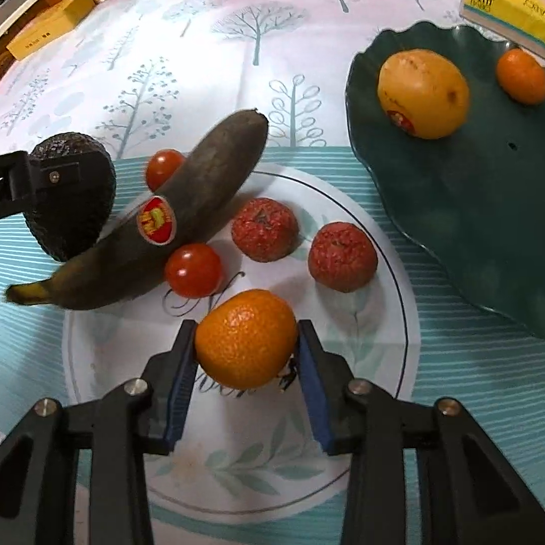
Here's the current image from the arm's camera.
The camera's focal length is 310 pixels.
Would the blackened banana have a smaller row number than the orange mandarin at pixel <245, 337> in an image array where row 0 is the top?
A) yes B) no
A)
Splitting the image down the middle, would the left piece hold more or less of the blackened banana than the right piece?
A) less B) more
B)
